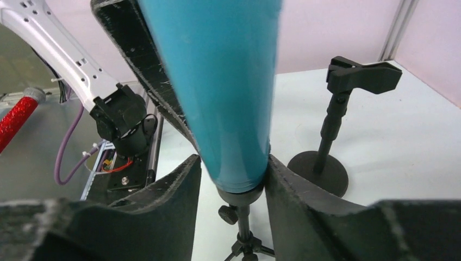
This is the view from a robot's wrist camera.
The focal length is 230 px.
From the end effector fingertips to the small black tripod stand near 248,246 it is two hundred eighteen millimetres.
